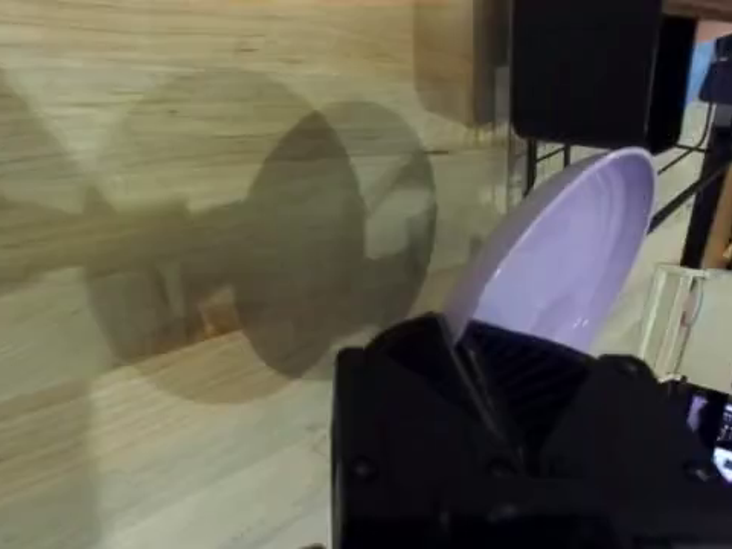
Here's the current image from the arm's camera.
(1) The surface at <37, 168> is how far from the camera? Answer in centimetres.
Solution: ~20.9 centimetres
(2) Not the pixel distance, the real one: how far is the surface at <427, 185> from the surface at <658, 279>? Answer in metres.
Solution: ~0.677 metres
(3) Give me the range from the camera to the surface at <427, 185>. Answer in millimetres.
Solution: ~406 millimetres
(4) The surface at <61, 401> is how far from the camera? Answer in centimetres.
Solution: ~23.9 centimetres
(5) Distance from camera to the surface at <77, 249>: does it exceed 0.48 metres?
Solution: no
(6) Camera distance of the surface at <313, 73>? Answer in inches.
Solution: ~11.9 inches
